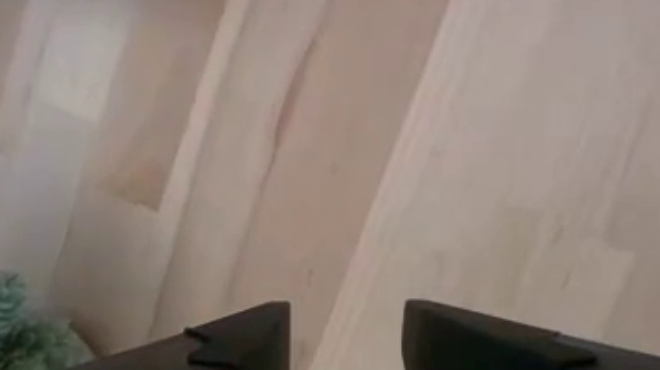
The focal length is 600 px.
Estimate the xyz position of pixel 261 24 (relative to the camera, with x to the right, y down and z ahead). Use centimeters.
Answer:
(-3.1, -7.0, 26.6)

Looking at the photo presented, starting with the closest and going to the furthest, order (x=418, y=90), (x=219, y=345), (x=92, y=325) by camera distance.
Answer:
(x=219, y=345)
(x=418, y=90)
(x=92, y=325)

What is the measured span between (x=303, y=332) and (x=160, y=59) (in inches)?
5.68

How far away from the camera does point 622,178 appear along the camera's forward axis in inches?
8.46

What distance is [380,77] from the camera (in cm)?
24.6

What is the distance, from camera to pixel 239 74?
0.27 m

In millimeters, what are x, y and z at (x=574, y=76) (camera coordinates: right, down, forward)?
(88, -39, 224)

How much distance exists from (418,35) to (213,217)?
11.6 cm

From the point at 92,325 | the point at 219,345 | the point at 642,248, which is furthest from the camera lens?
the point at 92,325

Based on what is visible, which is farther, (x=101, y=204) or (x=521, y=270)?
(x=101, y=204)

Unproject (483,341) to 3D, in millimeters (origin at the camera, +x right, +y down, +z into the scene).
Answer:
(20, 20, 77)

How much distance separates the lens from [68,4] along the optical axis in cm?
30.5

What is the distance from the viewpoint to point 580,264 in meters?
0.22

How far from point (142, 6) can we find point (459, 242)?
187 millimetres

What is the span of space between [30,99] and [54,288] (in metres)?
0.10

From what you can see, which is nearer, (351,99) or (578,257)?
(578,257)

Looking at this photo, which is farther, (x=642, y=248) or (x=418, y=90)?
(x=418, y=90)

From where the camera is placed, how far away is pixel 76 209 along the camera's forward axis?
0.944ft

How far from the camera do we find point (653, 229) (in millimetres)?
210

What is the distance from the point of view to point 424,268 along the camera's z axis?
0.763 ft

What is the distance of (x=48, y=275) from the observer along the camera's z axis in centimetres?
28.8

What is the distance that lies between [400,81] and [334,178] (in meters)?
0.05

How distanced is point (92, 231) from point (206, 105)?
85 millimetres
